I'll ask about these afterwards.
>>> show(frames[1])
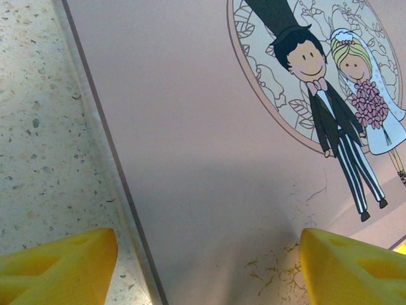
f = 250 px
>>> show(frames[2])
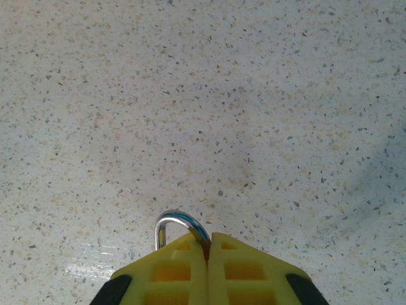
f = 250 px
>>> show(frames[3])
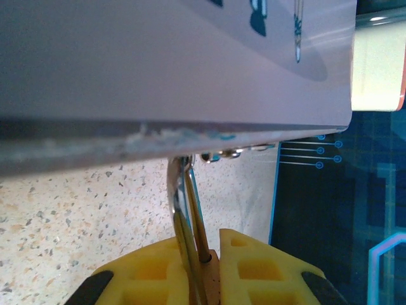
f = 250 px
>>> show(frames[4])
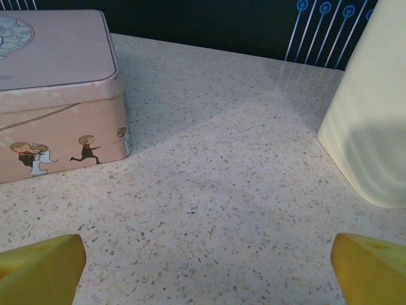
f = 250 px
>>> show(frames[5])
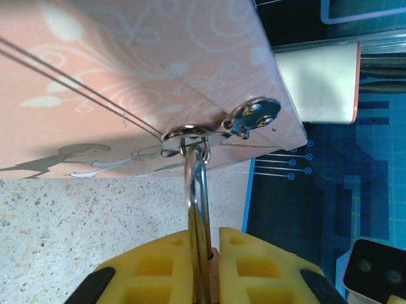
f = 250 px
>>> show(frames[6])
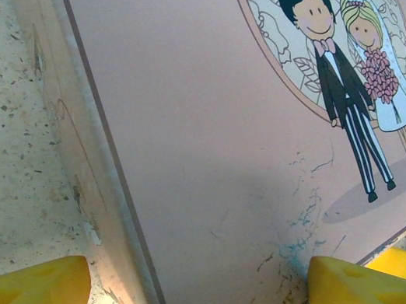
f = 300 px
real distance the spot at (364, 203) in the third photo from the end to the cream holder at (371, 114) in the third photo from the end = 8.1 cm.
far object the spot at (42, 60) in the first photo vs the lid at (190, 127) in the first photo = The spot at (42, 60) in the first photo.
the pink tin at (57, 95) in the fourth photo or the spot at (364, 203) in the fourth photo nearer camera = The pink tin at (57, 95) in the fourth photo.
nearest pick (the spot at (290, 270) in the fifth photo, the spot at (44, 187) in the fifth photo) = The spot at (290, 270) in the fifth photo.
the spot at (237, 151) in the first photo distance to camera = 9.1 cm.
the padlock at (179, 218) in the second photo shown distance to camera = 9.1 cm.
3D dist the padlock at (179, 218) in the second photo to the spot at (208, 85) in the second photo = 11.1 cm.
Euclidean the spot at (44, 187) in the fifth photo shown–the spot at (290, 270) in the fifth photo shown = 15.0 cm.
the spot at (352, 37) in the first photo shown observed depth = 14.0 cm.
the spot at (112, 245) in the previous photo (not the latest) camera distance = 20.5 cm.
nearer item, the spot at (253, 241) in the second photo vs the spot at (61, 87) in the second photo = The spot at (253, 241) in the second photo.
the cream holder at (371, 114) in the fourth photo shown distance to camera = 21.3 cm.
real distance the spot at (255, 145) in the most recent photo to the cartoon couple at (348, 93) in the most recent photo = 5.8 cm.
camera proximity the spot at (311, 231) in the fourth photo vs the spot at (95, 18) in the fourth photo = The spot at (311, 231) in the fourth photo.
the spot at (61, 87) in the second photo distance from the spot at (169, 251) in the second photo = 17.2 cm.
